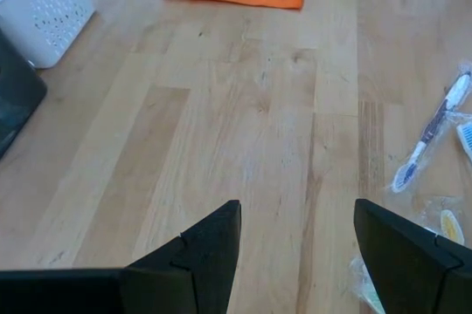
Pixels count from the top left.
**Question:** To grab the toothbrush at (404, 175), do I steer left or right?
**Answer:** Right

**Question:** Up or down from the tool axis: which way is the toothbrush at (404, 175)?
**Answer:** Down

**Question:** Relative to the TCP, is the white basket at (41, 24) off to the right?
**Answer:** No

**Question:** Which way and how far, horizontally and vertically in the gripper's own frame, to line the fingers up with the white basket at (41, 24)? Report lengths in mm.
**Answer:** Left 262 mm and up 90 mm

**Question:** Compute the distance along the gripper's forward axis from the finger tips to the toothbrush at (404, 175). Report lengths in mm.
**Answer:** Approximately 141 mm

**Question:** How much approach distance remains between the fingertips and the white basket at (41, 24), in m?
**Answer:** Approximately 0.243 m

